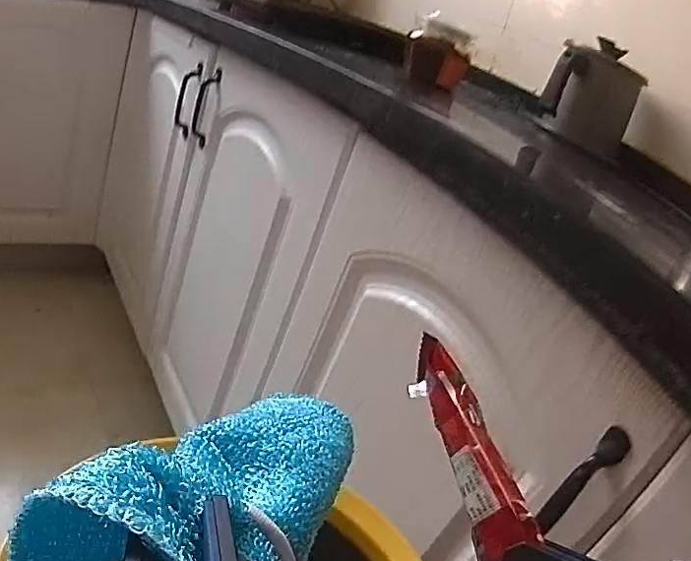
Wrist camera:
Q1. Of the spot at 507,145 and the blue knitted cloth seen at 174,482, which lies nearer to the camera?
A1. The blue knitted cloth seen at 174,482 sits closer.

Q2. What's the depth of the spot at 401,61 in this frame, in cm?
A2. The camera is 94.4 centimetres from the spot at 401,61.

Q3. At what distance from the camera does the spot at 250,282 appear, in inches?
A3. Estimated at 29.4 inches.

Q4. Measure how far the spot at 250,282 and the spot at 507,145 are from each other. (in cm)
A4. Straight line: 38.9 centimetres.

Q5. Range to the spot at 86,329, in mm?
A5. 1250 millimetres.

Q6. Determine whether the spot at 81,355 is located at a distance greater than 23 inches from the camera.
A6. yes

